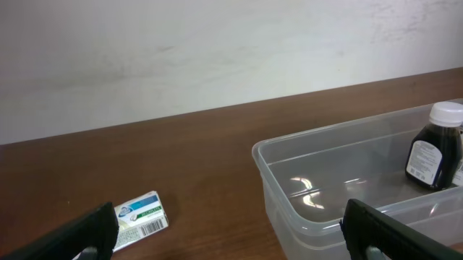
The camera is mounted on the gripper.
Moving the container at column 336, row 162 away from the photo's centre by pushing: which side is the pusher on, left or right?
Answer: left
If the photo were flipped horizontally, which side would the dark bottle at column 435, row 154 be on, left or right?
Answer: left
